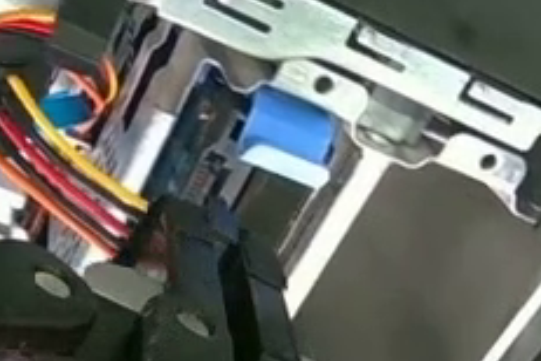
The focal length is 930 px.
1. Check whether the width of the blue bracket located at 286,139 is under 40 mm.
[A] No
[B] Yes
[B]
